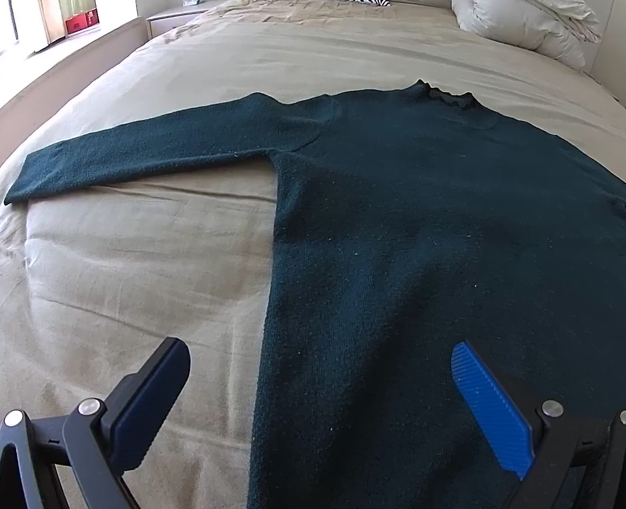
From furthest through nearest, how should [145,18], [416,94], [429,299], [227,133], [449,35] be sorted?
[145,18] > [449,35] > [416,94] > [227,133] > [429,299]

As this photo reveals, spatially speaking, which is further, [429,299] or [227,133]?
[227,133]

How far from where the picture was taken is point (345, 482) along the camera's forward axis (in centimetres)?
13.9

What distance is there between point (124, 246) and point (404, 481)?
254mm

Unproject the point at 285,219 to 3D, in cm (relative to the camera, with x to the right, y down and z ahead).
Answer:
(-2.2, -2.7, 24.7)

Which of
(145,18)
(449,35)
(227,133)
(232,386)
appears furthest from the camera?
(145,18)

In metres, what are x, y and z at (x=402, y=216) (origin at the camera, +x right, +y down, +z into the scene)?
(0.074, -0.031, 0.256)

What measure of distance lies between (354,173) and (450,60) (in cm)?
53.6

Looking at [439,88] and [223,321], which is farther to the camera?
[439,88]

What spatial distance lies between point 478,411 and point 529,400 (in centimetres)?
2.1

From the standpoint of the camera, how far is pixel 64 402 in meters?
0.146

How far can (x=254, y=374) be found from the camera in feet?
0.582

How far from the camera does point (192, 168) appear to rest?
0.283m

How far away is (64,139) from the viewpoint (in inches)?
12.70

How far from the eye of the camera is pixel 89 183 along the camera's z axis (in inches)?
10.38

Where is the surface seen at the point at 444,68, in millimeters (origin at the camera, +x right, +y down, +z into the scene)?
(267, -378, 530)

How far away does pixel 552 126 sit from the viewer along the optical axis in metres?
0.426

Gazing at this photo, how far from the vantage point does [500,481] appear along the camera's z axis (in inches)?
5.15

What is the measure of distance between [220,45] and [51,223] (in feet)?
1.715

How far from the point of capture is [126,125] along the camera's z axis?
332mm

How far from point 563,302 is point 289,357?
0.750ft

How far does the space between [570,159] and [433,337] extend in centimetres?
39.5

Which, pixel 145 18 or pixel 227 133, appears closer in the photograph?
pixel 227 133
